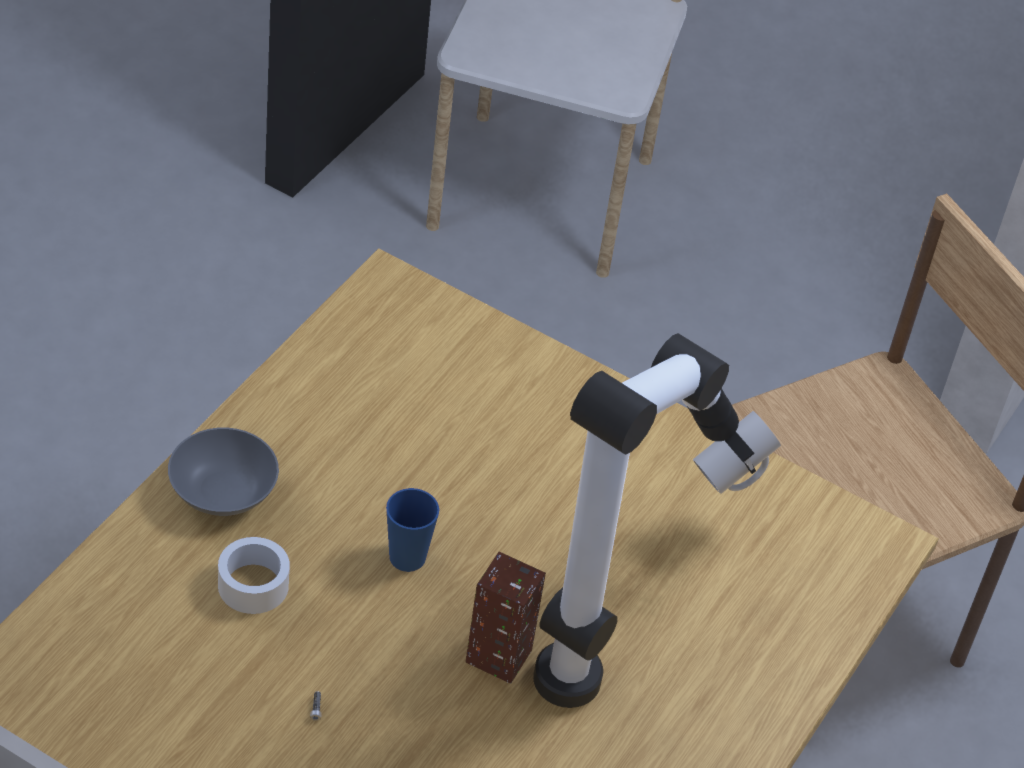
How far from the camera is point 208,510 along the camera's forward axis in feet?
11.261

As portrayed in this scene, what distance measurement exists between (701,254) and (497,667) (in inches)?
77.25

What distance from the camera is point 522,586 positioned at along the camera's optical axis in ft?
10.585

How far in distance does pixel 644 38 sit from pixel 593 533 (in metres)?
2.032

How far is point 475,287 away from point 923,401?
3.671ft

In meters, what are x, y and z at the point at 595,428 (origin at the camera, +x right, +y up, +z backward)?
(0.102, -0.054, -2.889)

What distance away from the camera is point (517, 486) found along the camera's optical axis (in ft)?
11.758

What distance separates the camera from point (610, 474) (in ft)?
9.704

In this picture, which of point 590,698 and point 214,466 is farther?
point 214,466

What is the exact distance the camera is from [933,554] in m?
4.012

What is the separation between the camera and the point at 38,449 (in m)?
4.568

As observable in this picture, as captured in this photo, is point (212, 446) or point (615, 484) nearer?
point (615, 484)

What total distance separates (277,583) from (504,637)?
33.9 centimetres

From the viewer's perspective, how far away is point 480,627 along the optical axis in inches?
129.23

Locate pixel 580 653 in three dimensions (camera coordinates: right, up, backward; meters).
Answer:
(0.093, -0.366, -3.223)

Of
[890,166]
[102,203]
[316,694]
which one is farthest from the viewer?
[890,166]

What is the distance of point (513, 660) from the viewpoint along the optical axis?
10.817ft
